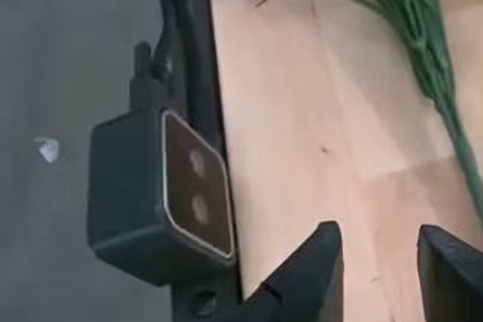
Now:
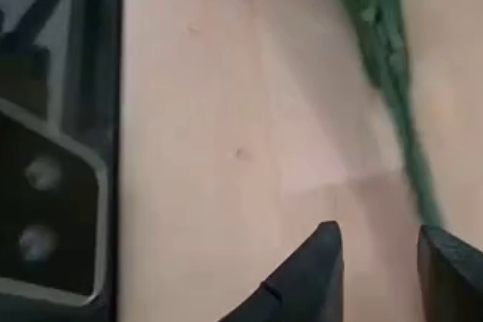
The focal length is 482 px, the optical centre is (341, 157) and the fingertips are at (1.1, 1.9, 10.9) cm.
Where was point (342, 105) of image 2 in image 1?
[401, 110]
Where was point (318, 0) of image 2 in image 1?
[375, 30]
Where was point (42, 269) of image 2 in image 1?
[204, 228]
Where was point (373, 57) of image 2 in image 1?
[426, 75]
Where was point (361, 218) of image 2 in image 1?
[423, 196]
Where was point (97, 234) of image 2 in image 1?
[226, 211]
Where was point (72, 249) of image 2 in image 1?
[216, 218]
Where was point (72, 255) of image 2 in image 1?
[217, 223]
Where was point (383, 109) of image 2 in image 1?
[435, 113]
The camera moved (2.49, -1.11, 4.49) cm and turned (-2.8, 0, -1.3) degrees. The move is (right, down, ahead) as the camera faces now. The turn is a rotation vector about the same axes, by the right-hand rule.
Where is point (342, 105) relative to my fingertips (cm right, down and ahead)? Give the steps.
In image 1: (401, 110)
Lens distortion: small
Without the rotation = (401, 110) rotated by (2.8, 0, 1.3) degrees = (403, 87)
Shift in x = 403 - 342 = 61 px
Pixels from centre = 403 - 341 = 62 px
Depth = (focal length · move right - pixels from centre · move ahead) / shift = (482 · 2.49 - 62 · 4.49) / 61 = (1200.18 - 278.38) / 61 = 921.8 / 61 = 15.1 cm
Right of the camera = (x - centre x) · depth / focal length = (342 - 341) · 15.1 / 482 = 0.0 cm
Down from the camera = (y - centre y) · depth / focal length = (105 - 157) · 15.1 / 482 = -1.6 cm
From the fingertips = (right, down, depth) - fingertips = (0.0, -1.6, 15.1) - (1.1, 1.9, 10.9) = (-1.1, -3.5, 4.2) cm
Would closing now pinch that exact spot? no
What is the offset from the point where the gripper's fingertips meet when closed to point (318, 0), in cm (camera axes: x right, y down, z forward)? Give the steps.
In image 1: (375, 30)
Lens distortion: small
Without the rotation = (375, 30) rotated by (2.8, 0, 1.3) degrees = (379, 5)
Shift in x = 379 - 318 = 61 px
Pixels from centre = 379 - 341 = 38 px
Depth = (focal length · move right - pixels from centre · move ahead) / shift = (482 · 2.49 - 38 · 4.49) / 61 = (1200.18 - 170.62) / 61 = 1029.56 / 61 = 16.9 cm
Right of the camera = (x - centre x) · depth / focal length = (318 - 341) · 16.9 / 482 = -0.8 cm
Down from the camera = (y - centre y) · depth / focal length = (0 - 157) · 16.9 / 482 = -5.5 cm
From the fingertips = (right, down, depth) - fingertips = (-0.8, -5.5, 16.9) - (1.1, 1.9, 10.9) = (-1.9, -7.4, 6.0) cm
Would closing now pinch that exact spot? no
